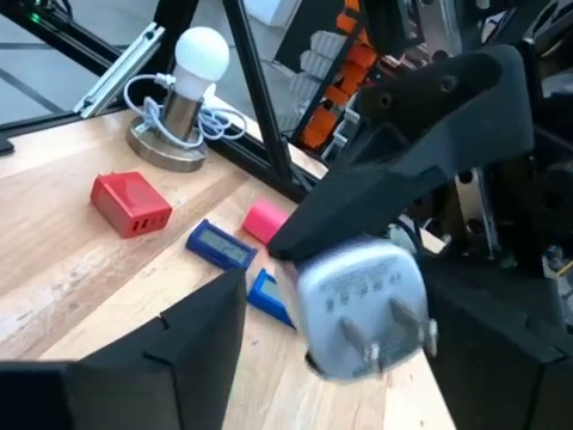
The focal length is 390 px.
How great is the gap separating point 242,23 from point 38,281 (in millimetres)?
356

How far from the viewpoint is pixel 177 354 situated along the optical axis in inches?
2.39

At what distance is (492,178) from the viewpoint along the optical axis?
0.133 metres

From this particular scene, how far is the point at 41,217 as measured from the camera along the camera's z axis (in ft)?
1.005

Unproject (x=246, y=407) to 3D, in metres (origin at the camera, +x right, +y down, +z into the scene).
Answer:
(-0.028, 0.133, 0.265)

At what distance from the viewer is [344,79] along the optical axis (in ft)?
7.846

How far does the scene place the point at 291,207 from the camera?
1.688ft

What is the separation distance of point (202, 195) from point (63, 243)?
6.52 inches

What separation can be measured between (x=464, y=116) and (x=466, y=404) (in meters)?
0.071

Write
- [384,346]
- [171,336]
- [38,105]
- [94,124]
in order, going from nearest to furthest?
[171,336] < [384,346] < [94,124] < [38,105]

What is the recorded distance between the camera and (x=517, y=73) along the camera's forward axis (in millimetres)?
100

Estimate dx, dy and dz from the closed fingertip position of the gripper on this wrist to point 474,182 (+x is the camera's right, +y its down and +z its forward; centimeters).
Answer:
(5.3, -3.1, 2.2)

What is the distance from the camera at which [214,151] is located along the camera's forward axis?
0.533 m

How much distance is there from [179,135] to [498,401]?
440mm

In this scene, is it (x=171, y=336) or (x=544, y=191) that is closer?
(x=171, y=336)

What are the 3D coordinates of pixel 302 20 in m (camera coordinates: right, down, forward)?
(0.163, -1.977, 3.946)

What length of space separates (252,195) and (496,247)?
37.6cm

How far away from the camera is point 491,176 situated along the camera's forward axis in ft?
0.434

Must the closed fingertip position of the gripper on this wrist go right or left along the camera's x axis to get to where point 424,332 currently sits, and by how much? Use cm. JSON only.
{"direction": "right", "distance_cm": 2.0}

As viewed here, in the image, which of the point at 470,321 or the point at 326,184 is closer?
the point at 470,321

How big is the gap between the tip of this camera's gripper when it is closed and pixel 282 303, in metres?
0.240

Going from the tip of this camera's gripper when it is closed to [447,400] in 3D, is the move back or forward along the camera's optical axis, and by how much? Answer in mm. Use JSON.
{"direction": "back", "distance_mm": 23}

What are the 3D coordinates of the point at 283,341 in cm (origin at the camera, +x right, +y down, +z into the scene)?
(-0.3, 10.7, 32.8)

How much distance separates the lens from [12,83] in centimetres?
189.6

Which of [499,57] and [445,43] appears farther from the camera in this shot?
[445,43]

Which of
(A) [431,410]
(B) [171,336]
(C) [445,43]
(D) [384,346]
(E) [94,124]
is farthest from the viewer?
(E) [94,124]

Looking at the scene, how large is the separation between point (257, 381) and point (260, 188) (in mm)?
281
